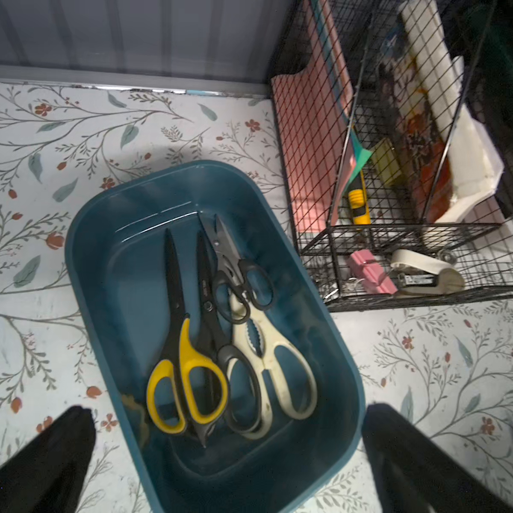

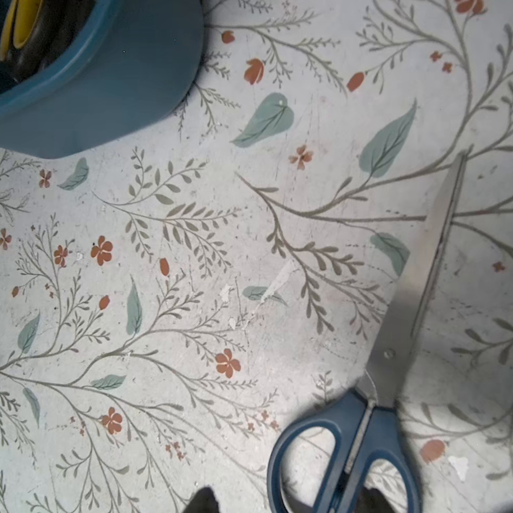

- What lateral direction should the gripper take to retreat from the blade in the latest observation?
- left
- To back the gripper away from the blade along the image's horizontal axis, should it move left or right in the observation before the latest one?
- right
